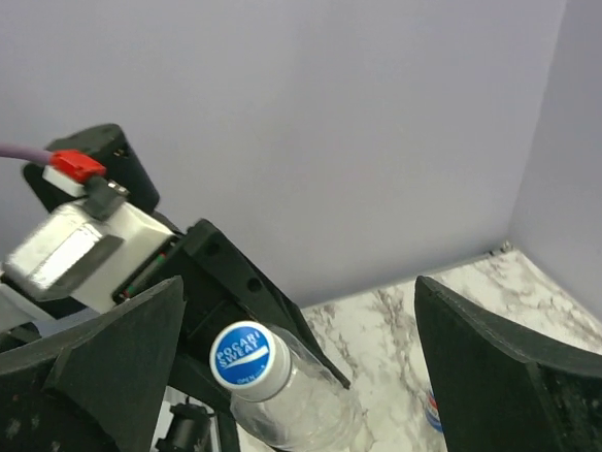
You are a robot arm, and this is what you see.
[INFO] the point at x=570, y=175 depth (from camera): 752 mm
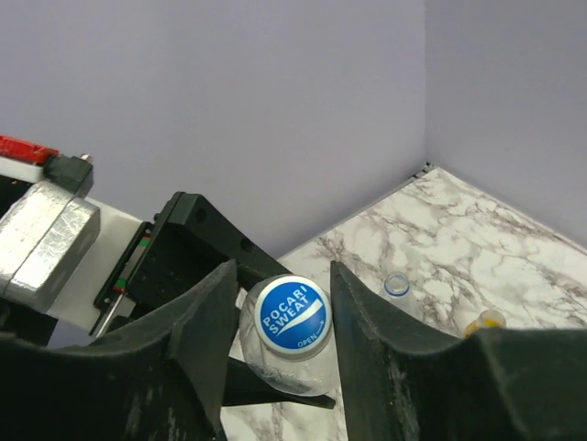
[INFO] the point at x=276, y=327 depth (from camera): 130 mm
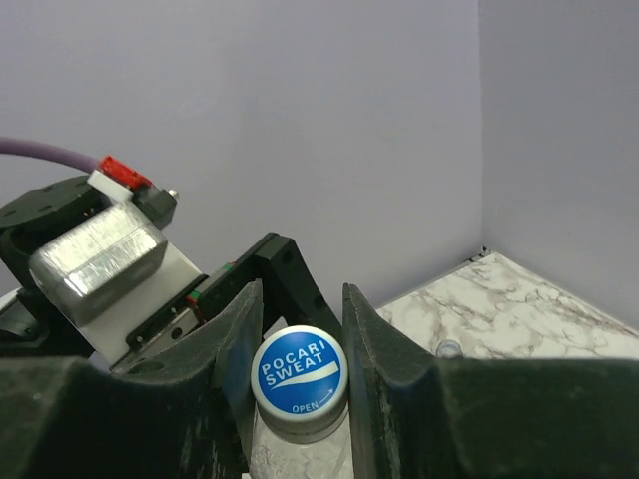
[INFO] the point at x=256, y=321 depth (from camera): 104 mm
